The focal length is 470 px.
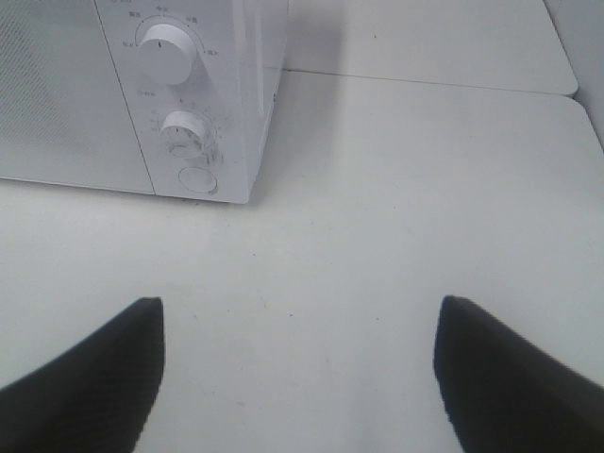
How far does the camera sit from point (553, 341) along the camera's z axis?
1.318 ft

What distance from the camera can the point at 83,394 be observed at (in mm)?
77

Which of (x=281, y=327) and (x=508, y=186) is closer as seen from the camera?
(x=281, y=327)

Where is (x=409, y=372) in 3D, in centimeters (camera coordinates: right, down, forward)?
(8.6, 13.2, 37.9)

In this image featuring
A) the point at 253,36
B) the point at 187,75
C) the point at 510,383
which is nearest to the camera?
the point at 510,383

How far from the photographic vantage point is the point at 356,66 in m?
0.633

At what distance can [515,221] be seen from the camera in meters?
0.481

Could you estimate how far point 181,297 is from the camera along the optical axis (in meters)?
0.413

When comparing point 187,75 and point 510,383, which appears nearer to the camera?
point 510,383

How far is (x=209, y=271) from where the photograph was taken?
0.430 metres

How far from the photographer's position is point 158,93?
0.363 m

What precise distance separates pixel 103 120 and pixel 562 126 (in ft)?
1.686

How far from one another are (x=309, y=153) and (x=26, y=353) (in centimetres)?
32.5

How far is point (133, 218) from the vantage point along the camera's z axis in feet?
1.524

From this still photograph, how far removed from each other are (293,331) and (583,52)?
53.0 centimetres

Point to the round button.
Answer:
(196,178)

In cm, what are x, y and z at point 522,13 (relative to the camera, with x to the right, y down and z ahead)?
(33.9, -29.9, 73.1)

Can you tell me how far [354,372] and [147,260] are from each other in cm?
21.0
